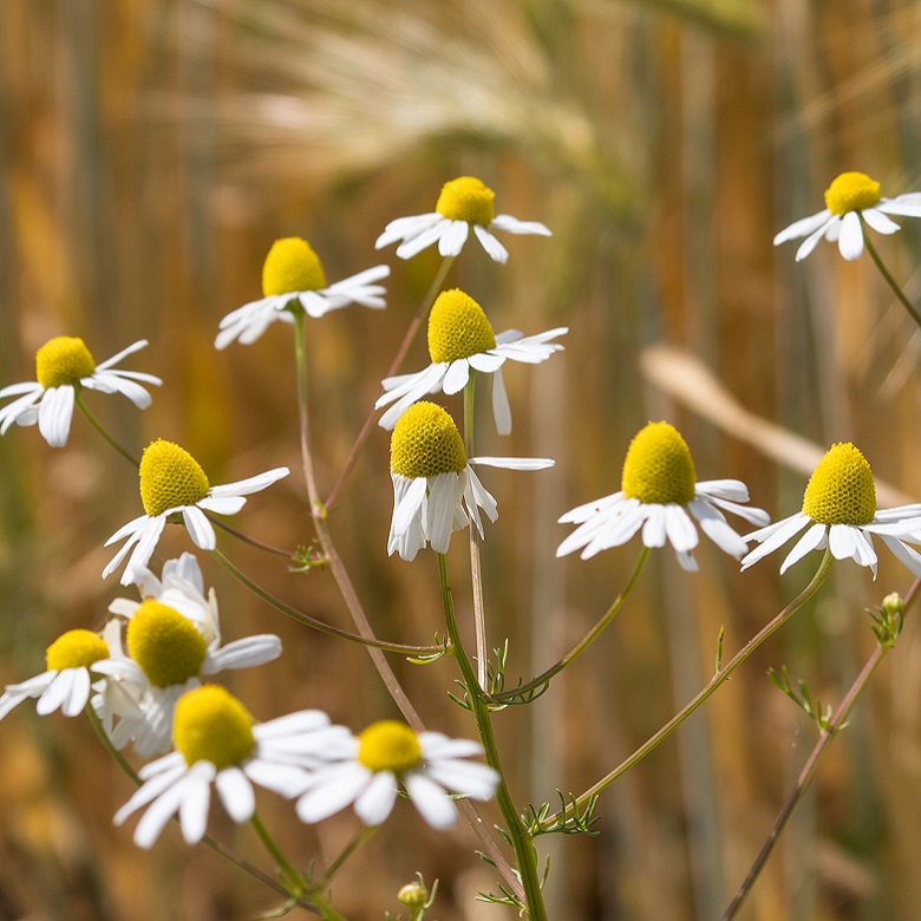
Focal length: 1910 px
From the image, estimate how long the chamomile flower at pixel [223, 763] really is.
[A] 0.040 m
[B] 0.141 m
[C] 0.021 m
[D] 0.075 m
[C] 0.021 m
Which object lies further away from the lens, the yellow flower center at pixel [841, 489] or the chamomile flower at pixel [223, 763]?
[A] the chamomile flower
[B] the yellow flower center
[B] the yellow flower center
